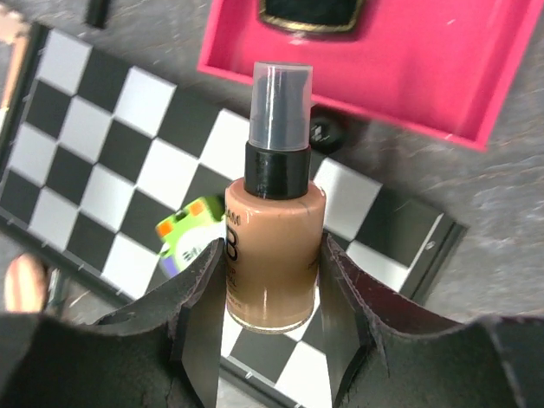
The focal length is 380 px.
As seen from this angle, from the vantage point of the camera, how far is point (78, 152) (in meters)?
0.264

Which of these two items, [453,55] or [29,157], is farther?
[29,157]

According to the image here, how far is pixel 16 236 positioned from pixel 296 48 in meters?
0.250

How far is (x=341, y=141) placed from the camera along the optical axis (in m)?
0.225

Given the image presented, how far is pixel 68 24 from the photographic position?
303 millimetres

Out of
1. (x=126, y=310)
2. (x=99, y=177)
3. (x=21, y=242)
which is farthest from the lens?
(x=21, y=242)

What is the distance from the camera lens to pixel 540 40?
8.45 inches

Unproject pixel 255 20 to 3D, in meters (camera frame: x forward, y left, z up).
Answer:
(0.252, 0.011, 0.124)

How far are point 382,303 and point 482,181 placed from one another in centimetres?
18.3

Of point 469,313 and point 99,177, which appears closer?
point 469,313

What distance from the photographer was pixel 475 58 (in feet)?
0.714

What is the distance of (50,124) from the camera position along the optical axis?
26.9cm

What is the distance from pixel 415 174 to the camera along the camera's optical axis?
0.239 meters

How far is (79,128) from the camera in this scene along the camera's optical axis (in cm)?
26.2

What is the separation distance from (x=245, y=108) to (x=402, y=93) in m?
0.106

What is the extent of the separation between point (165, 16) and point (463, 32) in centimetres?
20.5

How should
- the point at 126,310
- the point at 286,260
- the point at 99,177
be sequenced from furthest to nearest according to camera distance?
1. the point at 99,177
2. the point at 286,260
3. the point at 126,310

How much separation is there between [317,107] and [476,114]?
89 millimetres

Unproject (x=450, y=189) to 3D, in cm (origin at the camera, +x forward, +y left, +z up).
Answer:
(23.3, -11.3, 0.9)

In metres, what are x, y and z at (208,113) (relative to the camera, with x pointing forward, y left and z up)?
(0.234, 0.040, 0.056)

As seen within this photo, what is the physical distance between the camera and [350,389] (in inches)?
3.06

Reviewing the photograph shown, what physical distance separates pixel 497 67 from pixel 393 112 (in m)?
0.059

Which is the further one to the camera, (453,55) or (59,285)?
(59,285)
